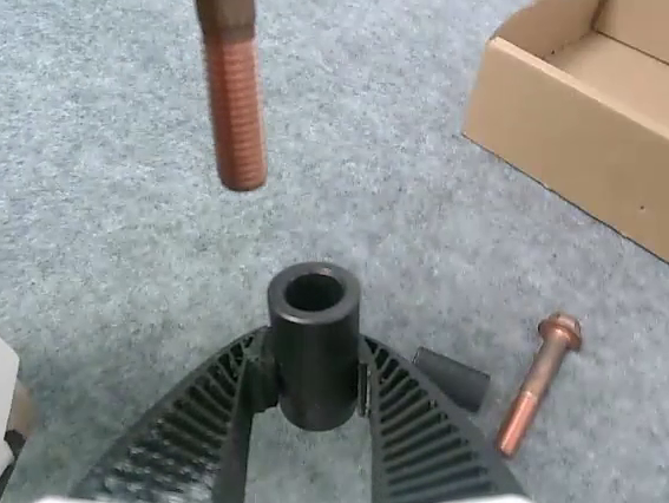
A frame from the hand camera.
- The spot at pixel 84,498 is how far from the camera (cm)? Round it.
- 8 centimetres
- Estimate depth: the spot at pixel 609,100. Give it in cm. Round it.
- 27 centimetres
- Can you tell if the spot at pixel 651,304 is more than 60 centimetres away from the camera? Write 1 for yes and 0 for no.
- 0
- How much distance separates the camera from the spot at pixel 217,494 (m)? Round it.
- 0.08 metres
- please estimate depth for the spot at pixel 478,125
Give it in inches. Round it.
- 13 inches
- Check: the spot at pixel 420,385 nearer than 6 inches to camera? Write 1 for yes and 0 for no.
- 1
